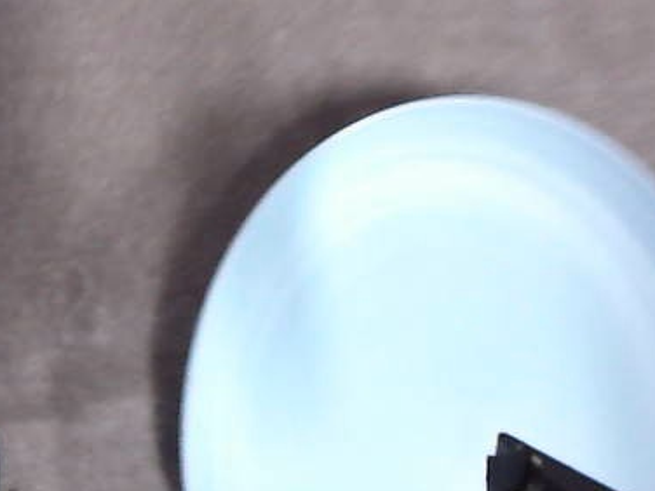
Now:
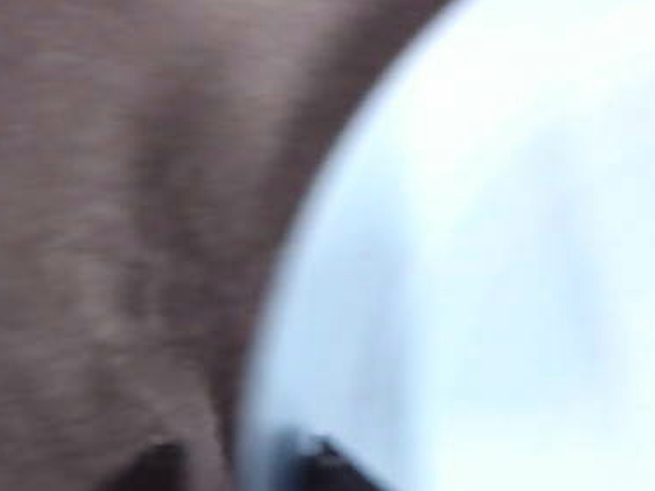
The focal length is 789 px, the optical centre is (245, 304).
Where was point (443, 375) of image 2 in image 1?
[294, 376]
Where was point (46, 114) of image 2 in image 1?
[55, 200]
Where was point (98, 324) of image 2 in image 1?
[78, 333]
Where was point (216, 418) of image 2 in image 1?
[150, 399]
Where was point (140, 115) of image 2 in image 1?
[112, 206]
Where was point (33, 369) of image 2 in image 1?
[35, 359]
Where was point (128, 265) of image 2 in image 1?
[99, 297]
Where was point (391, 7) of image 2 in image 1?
[267, 156]
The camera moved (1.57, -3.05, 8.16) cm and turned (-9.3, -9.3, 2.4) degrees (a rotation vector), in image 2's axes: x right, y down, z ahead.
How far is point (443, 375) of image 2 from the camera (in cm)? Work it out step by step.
In image 1: (294, 376)
Lens distortion: small
With the camera's turn undone = (294, 376) rotated by (9.3, 9.3, -2.4) degrees = (425, 243)
Shift in y = 243 - 375 = -132 px
Pixels from centre = 243 - 304 = -61 px
Depth = (focal length * move down - pixels from centre * move ahead) / shift = (789 * (-3.05) - (-61) * 8.16) / (-132) = (-2406.45 - (-497.76)) / (-132) = -1908.69 / (-132) = 14.5 cm
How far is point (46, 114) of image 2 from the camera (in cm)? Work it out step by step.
In image 1: (55, 200)
Lens distortion: small
With the camera's turn undone = (55, 200) rotated by (9.3, 9.3, -2.4) degrees = (176, 76)
Shift in x = 176 - 46 = 130 px
Pixels from centre = 176 - 245 = -69 px
Depth = (focal length * move right - pixels from centre * move ahead) / shift = (789 * 1.57 - (-69) * 8.16) / 130 = (1238.73 - (-563.04)) / 130 = 1801.77 / 130 = 13.9 cm
